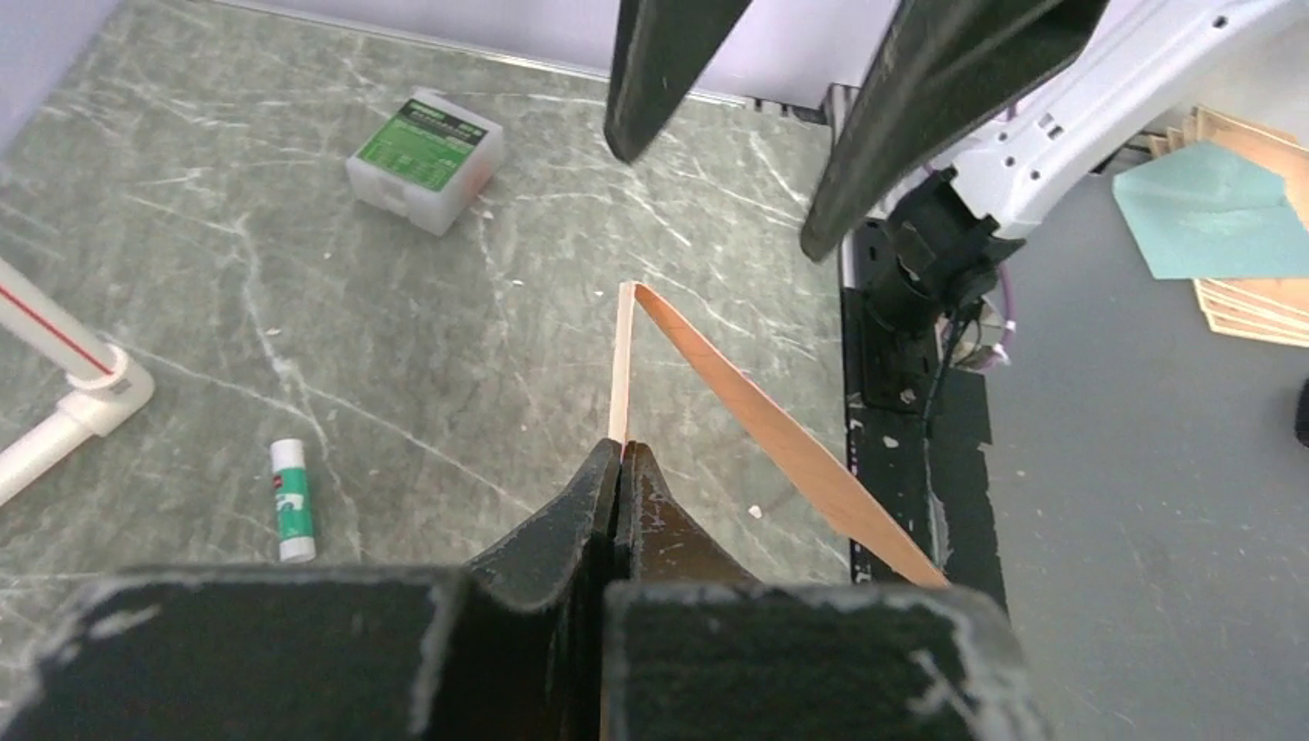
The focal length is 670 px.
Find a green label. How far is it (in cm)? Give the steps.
Location: (425, 142)
Endpoints: (383, 127), (462, 162)
Span in the image = sqrt((462 - 383)^2 + (162 - 127)^2) = 86 px
True span ≈ 7.3 cm
Depth = focal length * true span / span in the image = 670 * 7.3 / 86 = 56.9 cm
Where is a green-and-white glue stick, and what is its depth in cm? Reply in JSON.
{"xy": [297, 508], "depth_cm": 42.8}
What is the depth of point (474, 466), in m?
0.478
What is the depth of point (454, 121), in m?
0.566
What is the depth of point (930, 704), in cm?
3.1
